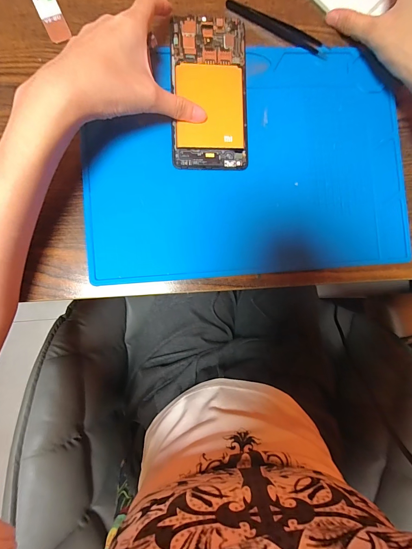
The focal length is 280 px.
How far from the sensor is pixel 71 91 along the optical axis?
19.4 centimetres

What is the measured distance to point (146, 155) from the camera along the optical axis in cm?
27.9

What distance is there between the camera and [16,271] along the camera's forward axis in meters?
0.23

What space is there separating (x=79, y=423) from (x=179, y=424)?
167mm

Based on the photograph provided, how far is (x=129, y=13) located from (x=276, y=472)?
42.3 centimetres

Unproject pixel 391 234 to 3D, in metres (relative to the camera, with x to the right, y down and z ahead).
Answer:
(0.191, -0.041, 0.295)

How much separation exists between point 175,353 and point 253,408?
16.2cm

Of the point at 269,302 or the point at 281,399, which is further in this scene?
the point at 269,302

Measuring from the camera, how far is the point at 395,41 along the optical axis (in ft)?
0.87

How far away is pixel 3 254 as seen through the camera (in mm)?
208

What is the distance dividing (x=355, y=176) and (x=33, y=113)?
289 millimetres

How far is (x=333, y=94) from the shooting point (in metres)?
0.30

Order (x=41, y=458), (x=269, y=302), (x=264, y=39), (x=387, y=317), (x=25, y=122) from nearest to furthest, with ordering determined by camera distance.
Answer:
(x=25, y=122), (x=264, y=39), (x=41, y=458), (x=269, y=302), (x=387, y=317)

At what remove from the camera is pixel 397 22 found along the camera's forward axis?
0.26 m

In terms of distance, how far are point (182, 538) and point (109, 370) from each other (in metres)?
0.33

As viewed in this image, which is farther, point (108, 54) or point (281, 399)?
point (281, 399)

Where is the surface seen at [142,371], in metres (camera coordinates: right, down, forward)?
(-0.111, 0.170, 0.490)

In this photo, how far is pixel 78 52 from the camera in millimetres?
201

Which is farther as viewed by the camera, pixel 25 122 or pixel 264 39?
pixel 264 39

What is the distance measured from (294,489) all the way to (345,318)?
0.45 meters

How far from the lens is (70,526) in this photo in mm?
391

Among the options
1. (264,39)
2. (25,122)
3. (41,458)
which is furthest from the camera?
(41,458)

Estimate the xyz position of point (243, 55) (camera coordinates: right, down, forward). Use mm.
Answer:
(37, -216, 285)
